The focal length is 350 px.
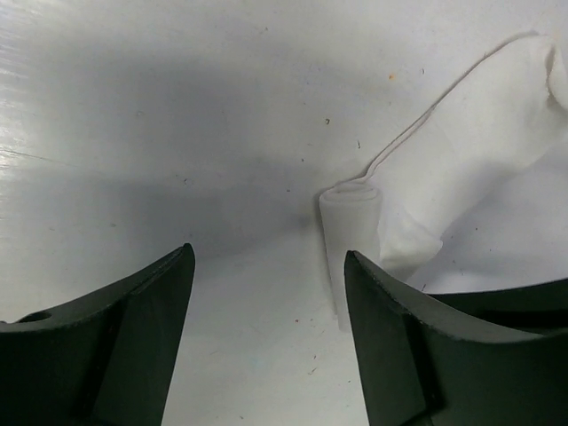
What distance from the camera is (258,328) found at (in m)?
0.211

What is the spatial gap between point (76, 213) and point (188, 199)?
45 millimetres

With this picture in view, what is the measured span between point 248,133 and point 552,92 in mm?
235

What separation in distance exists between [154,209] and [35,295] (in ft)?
0.198

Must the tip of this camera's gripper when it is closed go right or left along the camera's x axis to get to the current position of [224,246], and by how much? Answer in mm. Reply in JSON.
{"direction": "left", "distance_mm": 23}

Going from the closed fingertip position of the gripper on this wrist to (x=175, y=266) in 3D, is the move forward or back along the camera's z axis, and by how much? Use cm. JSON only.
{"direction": "back", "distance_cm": 2.7}

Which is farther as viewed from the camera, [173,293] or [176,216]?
[176,216]

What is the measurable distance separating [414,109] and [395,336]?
15.3 cm

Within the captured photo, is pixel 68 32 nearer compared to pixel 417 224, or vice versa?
pixel 68 32

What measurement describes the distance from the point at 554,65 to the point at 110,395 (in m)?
0.311

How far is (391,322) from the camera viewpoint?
0.280 ft

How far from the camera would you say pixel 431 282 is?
0.278m

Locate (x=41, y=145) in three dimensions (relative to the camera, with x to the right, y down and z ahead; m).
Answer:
(-0.087, -0.025, 0.124)

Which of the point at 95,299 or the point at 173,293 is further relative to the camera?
the point at 173,293

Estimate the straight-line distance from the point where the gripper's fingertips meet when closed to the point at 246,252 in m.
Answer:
0.037

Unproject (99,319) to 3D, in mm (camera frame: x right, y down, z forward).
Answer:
(-40, 22, 75)

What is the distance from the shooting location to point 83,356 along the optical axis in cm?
6.8

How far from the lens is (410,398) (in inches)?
2.87

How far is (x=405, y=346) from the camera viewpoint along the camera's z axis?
0.076 meters

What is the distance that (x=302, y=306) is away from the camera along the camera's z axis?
0.220m

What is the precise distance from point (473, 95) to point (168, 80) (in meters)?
0.182

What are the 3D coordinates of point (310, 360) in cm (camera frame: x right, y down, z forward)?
(2.0, 10.4, 24.7)

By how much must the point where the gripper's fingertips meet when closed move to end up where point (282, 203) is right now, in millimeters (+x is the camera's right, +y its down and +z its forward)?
(6, -24, 33)

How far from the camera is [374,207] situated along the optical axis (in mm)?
191

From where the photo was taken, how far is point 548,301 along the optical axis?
0.162m

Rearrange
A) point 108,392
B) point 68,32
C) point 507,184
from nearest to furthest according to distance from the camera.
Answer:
point 108,392 → point 68,32 → point 507,184

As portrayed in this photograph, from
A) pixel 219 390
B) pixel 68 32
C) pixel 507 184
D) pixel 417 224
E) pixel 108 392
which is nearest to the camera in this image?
pixel 108 392
